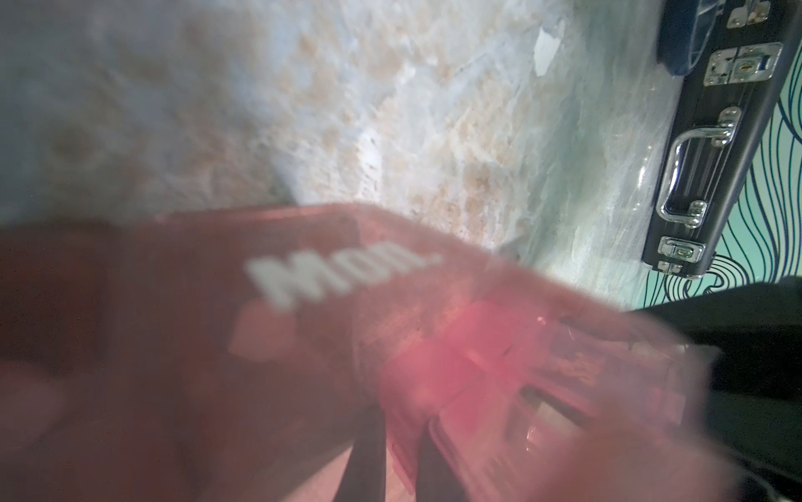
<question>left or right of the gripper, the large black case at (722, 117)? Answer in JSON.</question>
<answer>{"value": "right"}</answer>
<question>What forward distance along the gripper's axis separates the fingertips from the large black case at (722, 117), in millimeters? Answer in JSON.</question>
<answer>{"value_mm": 228}</answer>
